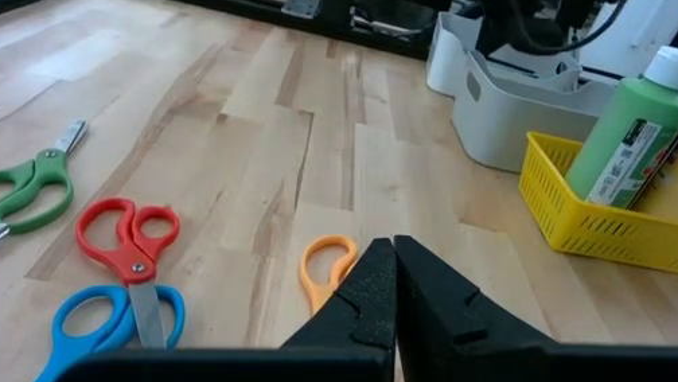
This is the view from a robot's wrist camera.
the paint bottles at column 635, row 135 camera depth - 29 centimeters.
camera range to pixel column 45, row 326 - 21 centimeters.
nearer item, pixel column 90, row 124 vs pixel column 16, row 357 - Pixel column 16, row 357.
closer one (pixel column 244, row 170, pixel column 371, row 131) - Pixel column 244, row 170.
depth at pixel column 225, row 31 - 61 centimeters.
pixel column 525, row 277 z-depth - 31 centimeters.
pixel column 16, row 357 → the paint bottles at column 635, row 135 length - 38 centimeters.
